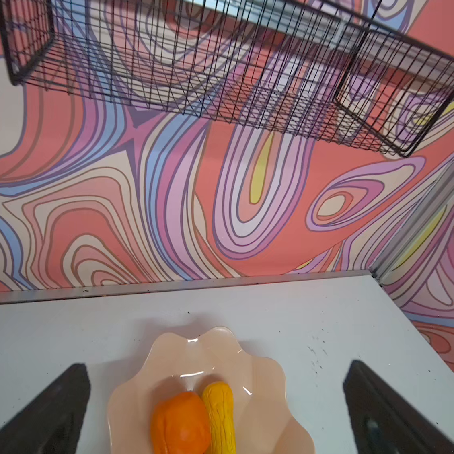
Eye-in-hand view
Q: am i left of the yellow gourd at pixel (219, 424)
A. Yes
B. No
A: A
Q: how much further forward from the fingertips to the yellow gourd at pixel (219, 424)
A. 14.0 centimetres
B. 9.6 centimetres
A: A
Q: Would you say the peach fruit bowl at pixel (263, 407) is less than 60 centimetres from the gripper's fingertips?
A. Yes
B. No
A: A
